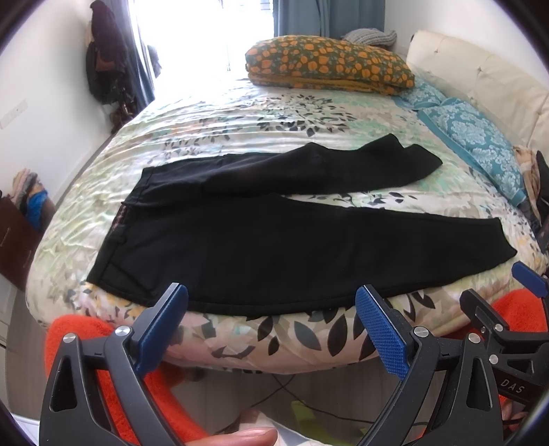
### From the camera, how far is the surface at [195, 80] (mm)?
The camera is 1254 mm from the surface at [195, 80].

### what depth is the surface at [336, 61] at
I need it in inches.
Approximately 32.6 in.

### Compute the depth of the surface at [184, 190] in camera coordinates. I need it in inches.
The depth is 15.1 in.

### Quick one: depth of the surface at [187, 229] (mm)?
That's 349 mm.

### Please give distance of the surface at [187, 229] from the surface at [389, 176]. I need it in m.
About 0.466 m apart.

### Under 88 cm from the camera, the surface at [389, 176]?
yes

